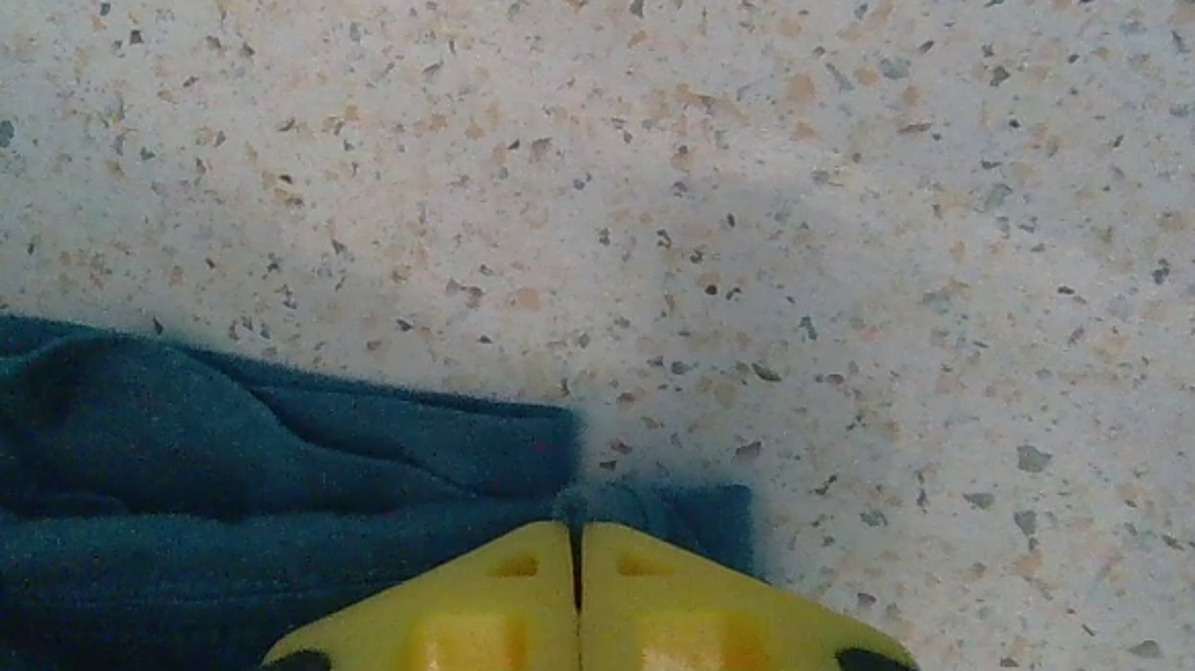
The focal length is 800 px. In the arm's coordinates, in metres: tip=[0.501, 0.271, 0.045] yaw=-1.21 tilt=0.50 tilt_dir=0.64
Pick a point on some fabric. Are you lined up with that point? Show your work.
Fabric: at (54, 627)
Where the gripper would land: (603, 509)
Error right in the picture ≈ -0.071 m
Error up in the picture ≈ -0.013 m
Picture right, in the arm's axes = (cos(yaw), sin(yaw)) = (cos(-1.21), sin(-1.21)) = (0.353, -0.936)
Picture up, in the arm's axes = (-sin(yaw), cos(yaw)) = (0.936, 0.353)
Move = error right × picture right + error up × picture up = -0.071 × (0.353, -0.936) + (-0.013) × (0.936, 0.353) = (-0.037, 0.062) m
Goal = tip + move = (0.501, 0.271) + (-0.037, 0.062) = (0.464, 0.333) m
Length of the move = √((-0.037)² + 0.062²) = 0.072 m
Lined up (within 0.02 m)? 0.072 ≥ 0.02, so no
